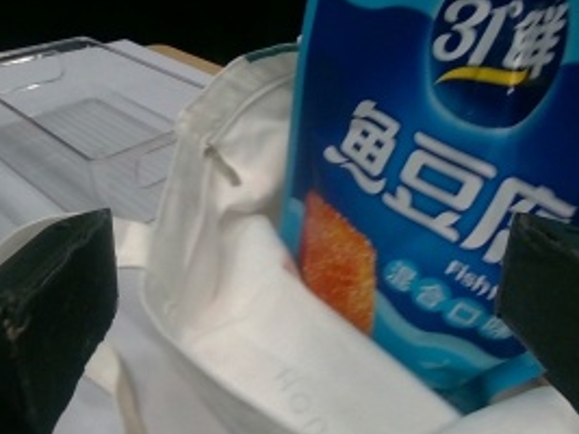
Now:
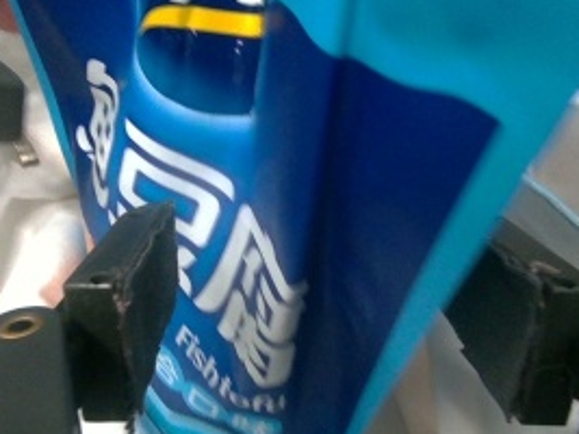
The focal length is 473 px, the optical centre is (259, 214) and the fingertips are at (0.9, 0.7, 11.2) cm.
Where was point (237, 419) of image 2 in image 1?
[490, 322]
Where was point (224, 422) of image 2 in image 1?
[475, 327]
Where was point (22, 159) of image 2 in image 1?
[227, 182]
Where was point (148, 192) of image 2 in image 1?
[430, 176]
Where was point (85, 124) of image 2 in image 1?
[336, 145]
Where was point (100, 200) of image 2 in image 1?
[369, 189]
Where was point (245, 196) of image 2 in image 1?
[512, 172]
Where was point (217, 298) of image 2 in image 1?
[483, 238]
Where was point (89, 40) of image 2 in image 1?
[364, 89]
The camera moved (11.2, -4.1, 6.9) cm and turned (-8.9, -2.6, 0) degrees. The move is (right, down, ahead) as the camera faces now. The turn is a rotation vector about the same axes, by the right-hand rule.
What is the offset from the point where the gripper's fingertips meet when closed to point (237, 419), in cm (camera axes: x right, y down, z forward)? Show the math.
Match in image 1: (490, 322)
Lens distortion: small
With the camera's turn undone = (490, 322) rotated by (8.9, 2.6, 0) degrees = (511, 248)
Disparity in x = 511 − 237 = 274 px
Pixels from centre = 511 − 259 = 252 px
Depth = (focal length × move right − pixels from centre × move ahead) ÷ disparity = (473 × 11.2 − 252 × 6.9) ÷ 274 = (5297.6 − 1738.8) ÷ 274 = 3558.8 ÷ 274 = 13.0 cm
Right of the camera = (x − centre x) × depth ÷ focal length = (237 − 259) × 13.0 ÷ 473 = -0.6 cm
Down from the camera = (y − centre y) × depth ÷ focal length = (419 − 214) × 13.0 ÷ 473 = 5.6 cm
Offset = (right, down, depth) − fingertips = (-0.6, 5.6, 13.0) − (0.9, 0.7, 11.2) = (-1.5, 4.9, 1.8) cm
Between the fingers? no
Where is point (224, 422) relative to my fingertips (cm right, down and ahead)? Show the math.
Match in image 1: (475, 327)
Lens distortion: small
With the camera's turn undone = (475, 327) rotated by (8.9, 2.6, 0) degrees = (496, 253)
Disparity in x = 496 − 224 = 272 px
Pixels from centre = 496 − 259 = 237 px
Depth = (focal length × move right − pixels from centre × move ahead) ÷ disparity = (473 × 11.2 − 237 × 6.9) ÷ 272 = (5297.6 − 1635.3) ÷ 272 = 3662.3 ÷ 272 = 13.5 cm
Right of the camera = (x − centre x) × depth ÷ focal length = (224 − 259) × 13.5 ÷ 473 = -1.0 cm
Down from the camera = (y − centre y) × depth ÷ focal length = (422 − 214) × 13.5 ÷ 473 = 5.9 cm
Offset = (right, down, depth) − fingertips = (-1.0, 5.9, 13.5) − (0.9, 0.7, 11.2) = (-1.9, 5.2, 2.3) cm
Between the fingers? no
